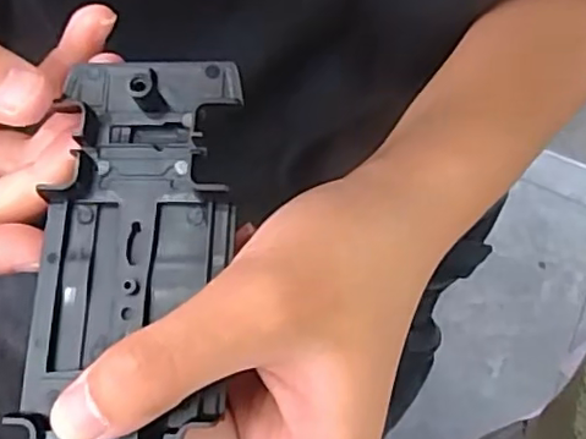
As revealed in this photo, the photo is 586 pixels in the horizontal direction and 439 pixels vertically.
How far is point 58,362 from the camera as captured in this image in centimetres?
17.1

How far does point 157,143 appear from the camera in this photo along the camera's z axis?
7.21 inches

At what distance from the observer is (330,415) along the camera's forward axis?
16.2 centimetres

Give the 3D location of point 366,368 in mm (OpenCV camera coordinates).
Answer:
(18, 35, 167)

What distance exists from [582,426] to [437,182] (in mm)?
255

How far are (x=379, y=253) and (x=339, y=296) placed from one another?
0.02 metres

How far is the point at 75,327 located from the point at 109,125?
52 millimetres

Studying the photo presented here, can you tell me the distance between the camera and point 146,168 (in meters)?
0.18

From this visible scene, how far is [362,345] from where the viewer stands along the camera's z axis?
0.546 ft

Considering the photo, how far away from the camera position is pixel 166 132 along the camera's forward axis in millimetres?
184

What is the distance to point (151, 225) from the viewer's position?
0.18 m

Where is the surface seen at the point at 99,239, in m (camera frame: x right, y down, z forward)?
(-0.048, 0.005, 0.180)

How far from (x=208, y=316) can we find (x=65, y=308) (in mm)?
44

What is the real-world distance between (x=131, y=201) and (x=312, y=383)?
63 millimetres

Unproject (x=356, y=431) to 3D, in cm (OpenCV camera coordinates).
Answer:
(1.5, 4.9, 16.3)

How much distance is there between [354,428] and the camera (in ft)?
0.54

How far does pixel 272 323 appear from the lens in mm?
153
